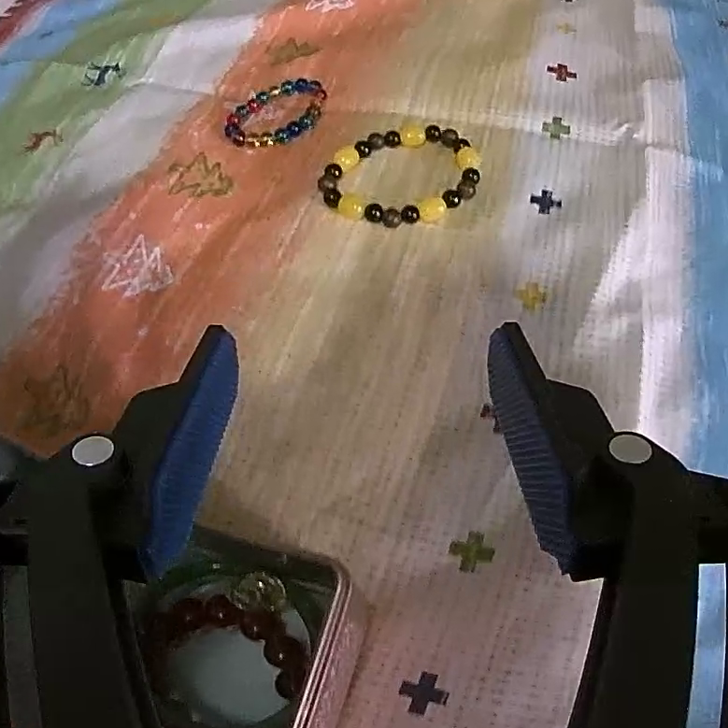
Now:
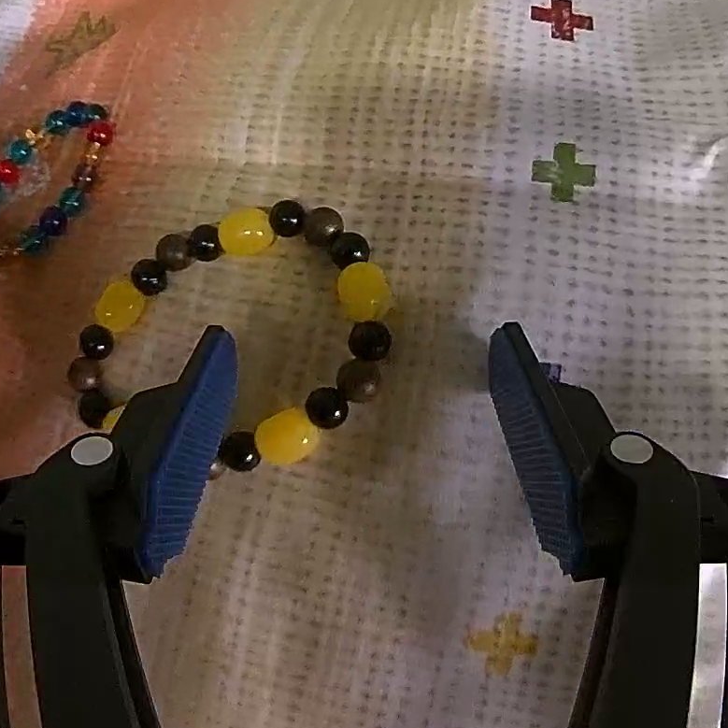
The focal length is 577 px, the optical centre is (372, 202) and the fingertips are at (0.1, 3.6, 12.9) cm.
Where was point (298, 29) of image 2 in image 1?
[432, 63]
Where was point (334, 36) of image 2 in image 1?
[450, 67]
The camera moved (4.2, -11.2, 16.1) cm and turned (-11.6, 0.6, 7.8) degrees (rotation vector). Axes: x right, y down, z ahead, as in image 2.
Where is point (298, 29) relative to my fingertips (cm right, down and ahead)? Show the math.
Same point in image 1: (432, 63)
Lens distortion: small
Without the rotation = (432, 63) rotated by (11.6, -0.6, -7.8) degrees = (401, -76)
Shift in y = -76 - 29 = -105 px
Pixels from centre = -76 - 202 = -278 px
Depth = (focal length * move down - pixels from centre * move ahead) / shift = (577 * (-11.2) - (-278) * 16.1) / (-105) = (-6462.4 - (-4475.8)) / (-105) = -1986.6 / (-105) = 18.9 cm
Right of the camera ≈ -2.5 cm
Down from the camera ≈ -5.9 cm
From the fingertips = (right, down, depth) - fingertips = (-2.5, -5.9, 18.9) - (0.1, 3.6, 12.9) = (-2.6, -9.5, 6.0) cm
Between the fingers? no
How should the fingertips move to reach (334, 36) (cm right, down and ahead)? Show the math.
Same point in image 1: (450, 67)
Lens distortion: small
Without the rotation = (450, 67) rotated by (11.6, -0.6, -7.8) degrees = (421, -74)
Shift in y = -74 - 36 = -110 px
Pixels from centre = -74 - 202 = -276 px
Depth = (focal length * move down - pixels from centre * move ahead) / shift = (577 * (-11.2) - (-276) * 16.1) / (-110) = (-6462.4 - (-4443.6)) / (-110) = -2018.8 / (-110) = 18.4 cm
Right of the camera ≈ -1.2 cm
Down from the camera ≈ -5.5 cm
From the fingertips = (right, down, depth) - fingertips = (-1.2, -5.5, 18.4) - (0.1, 3.6, 12.9) = (-1.3, -9.1, 5.5) cm
Between the fingers? no
